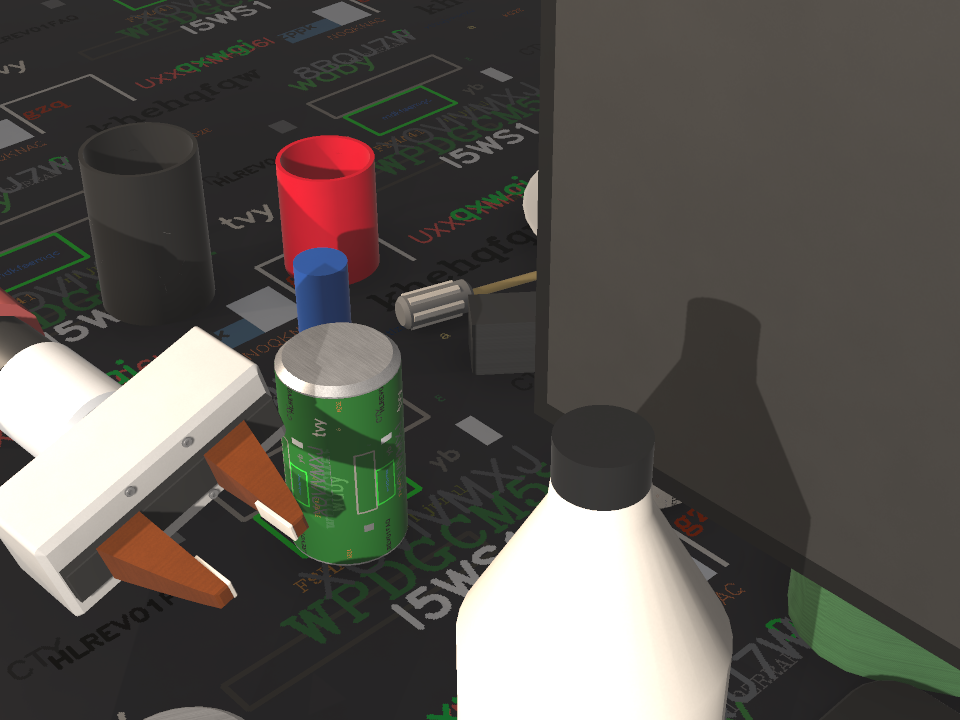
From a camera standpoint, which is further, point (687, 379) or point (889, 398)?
point (687, 379)

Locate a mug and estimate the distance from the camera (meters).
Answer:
(148, 222), 1.025 meters

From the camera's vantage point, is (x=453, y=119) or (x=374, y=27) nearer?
(x=453, y=119)

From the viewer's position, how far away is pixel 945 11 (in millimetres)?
517

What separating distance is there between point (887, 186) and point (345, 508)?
38.2 centimetres

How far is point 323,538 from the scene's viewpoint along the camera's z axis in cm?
86.0

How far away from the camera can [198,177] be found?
104.2cm

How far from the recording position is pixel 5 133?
1.302 metres

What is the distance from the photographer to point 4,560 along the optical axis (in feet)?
2.886

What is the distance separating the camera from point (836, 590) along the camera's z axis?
0.669 m

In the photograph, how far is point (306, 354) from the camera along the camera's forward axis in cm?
82.7

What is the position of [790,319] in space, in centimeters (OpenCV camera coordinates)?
(12.2, -1.6, 62.4)

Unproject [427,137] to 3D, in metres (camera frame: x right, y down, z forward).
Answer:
(-0.043, -0.180, 1.292)

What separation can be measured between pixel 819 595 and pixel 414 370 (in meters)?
0.329

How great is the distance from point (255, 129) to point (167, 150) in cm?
23.7

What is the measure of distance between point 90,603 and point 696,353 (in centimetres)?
29.4

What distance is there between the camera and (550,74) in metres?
0.669

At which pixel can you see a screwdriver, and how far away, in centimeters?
(445, 300), 105.8 centimeters
